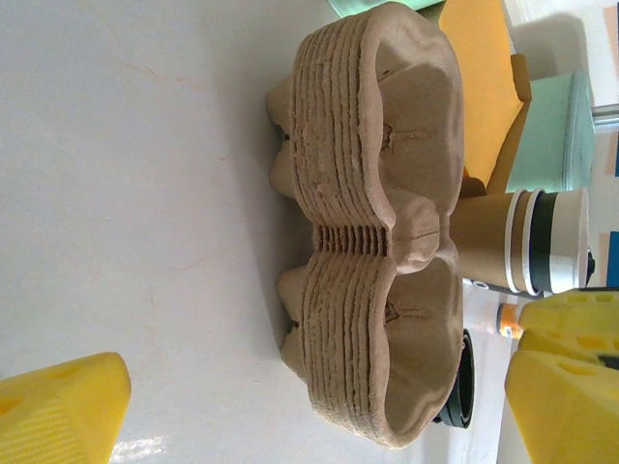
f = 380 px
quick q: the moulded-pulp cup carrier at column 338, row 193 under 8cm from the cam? Nope.
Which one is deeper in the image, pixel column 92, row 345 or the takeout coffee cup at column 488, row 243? The takeout coffee cup at column 488, row 243.
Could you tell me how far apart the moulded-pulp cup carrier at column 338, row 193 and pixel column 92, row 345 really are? 12.1cm.
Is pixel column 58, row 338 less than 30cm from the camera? Yep.
